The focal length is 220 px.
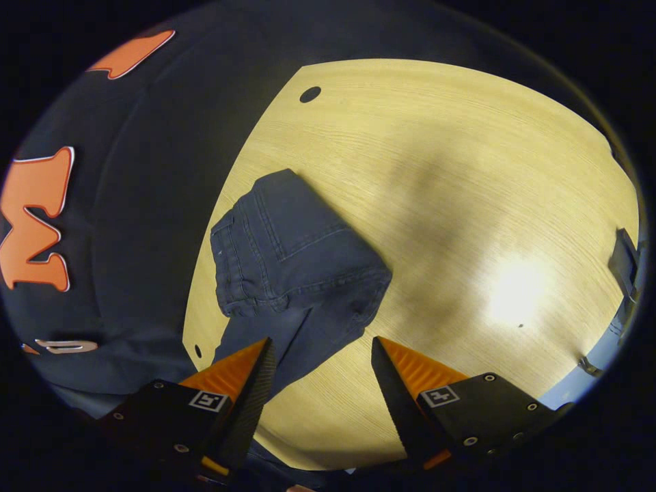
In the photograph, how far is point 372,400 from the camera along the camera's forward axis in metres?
0.25

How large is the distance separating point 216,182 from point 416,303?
1.911ft

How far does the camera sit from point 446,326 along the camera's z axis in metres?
0.21

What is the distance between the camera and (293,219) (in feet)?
0.89

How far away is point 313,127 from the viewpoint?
1.194ft

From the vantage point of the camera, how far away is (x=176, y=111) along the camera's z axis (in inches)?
12.33

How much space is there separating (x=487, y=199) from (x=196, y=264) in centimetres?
76.7

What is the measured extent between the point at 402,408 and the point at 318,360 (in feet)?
0.86

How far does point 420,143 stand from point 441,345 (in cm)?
29.2

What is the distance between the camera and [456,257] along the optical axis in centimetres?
21.7

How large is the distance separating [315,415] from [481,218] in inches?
18.31

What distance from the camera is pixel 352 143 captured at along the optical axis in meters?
0.31

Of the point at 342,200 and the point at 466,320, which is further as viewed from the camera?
the point at 342,200

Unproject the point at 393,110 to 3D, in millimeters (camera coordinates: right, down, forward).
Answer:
(106, -241, 270)

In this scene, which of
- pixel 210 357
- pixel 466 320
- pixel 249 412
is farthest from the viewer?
pixel 210 357

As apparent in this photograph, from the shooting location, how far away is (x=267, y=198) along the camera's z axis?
30.2 cm

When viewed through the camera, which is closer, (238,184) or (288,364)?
(288,364)

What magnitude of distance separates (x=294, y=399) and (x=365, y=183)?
46.9 cm

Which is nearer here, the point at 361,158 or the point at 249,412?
the point at 249,412

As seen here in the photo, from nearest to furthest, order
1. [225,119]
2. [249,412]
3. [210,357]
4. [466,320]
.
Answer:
[249,412] < [466,320] < [225,119] < [210,357]

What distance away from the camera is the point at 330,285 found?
0.24 meters

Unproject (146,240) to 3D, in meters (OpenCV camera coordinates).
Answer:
(-0.493, -0.022, 0.445)

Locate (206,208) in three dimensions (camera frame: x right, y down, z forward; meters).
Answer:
(-0.350, -0.125, 0.552)
